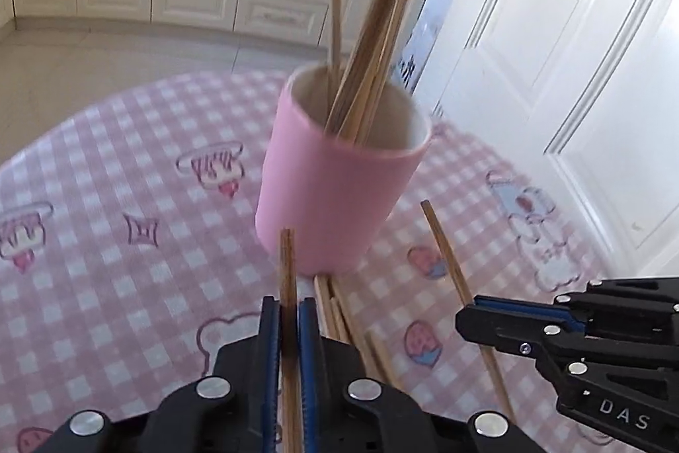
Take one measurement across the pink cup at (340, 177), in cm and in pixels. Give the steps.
Actual size ≈ 7.5 cm
Edges: (266, 156), (400, 195)
Size in the image = √((400 − 266)² + (195 − 156)²) = 140 px
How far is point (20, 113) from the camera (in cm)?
126.2
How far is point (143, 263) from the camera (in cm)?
23.9
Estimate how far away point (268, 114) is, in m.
0.357
